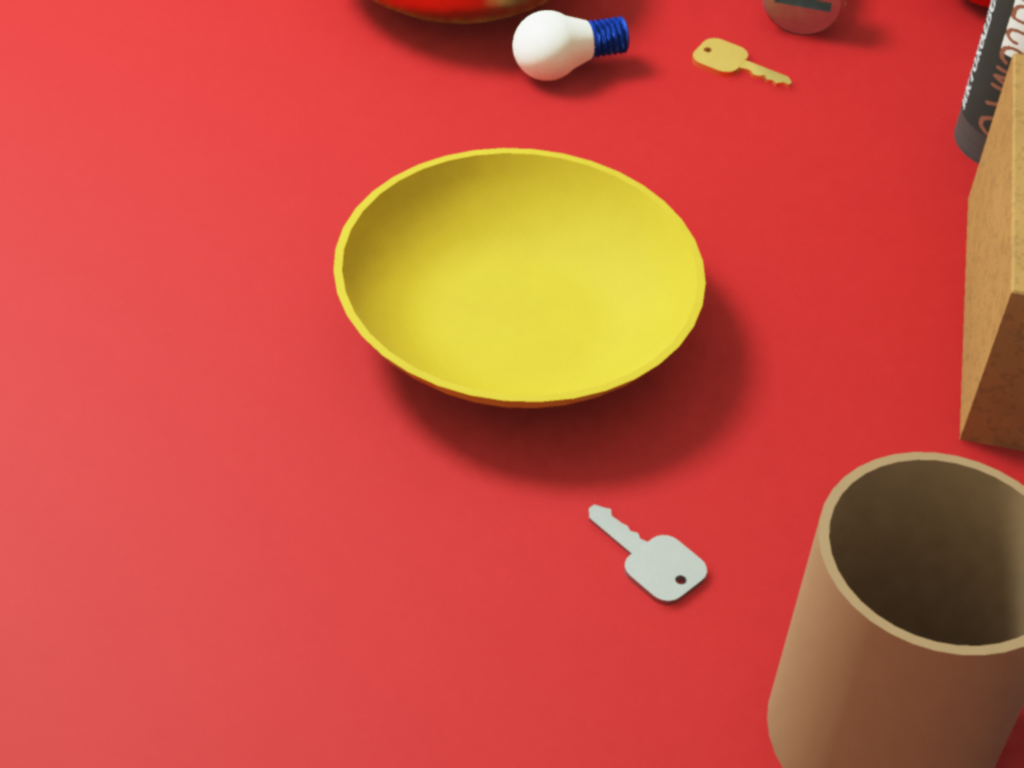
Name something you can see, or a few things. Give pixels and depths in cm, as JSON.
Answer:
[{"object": "key", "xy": [732, 62], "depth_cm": 80.7}, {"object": "bowl", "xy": [519, 276], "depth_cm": 70.0}]

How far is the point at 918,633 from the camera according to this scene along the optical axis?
22.86 inches

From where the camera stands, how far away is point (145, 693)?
56.3 cm

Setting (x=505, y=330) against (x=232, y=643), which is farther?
(x=505, y=330)

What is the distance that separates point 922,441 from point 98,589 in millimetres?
300

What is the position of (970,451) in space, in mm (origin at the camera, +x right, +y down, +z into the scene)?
(169, 25, 653)

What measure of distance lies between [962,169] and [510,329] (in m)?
0.226

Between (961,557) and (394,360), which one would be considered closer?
(961,557)

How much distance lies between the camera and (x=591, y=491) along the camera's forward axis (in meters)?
0.631

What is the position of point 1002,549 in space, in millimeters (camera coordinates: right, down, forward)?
(147, 50, 534)

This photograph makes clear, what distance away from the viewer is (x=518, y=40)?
78.0 centimetres

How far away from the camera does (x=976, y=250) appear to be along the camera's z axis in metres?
0.700

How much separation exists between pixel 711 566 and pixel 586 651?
2.26 inches

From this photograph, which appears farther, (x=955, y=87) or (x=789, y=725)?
(x=955, y=87)

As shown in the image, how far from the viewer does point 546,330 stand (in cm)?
68.0

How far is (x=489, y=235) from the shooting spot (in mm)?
711

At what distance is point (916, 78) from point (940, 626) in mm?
326

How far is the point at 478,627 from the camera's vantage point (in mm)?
587
